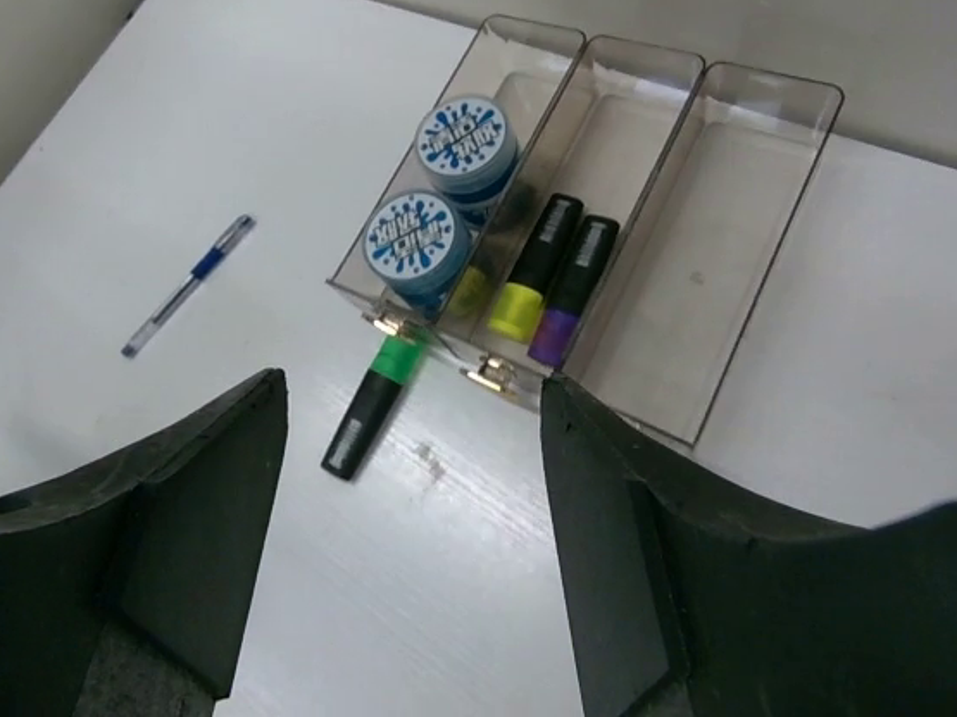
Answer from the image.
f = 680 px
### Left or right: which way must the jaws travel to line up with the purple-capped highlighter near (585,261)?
right

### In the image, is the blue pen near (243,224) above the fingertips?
yes

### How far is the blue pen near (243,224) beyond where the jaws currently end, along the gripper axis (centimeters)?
approx. 32.1 centimeters

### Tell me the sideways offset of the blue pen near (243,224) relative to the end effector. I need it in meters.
0.155 meters left

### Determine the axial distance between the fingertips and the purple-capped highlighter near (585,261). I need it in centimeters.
approx. 21.7 centimeters

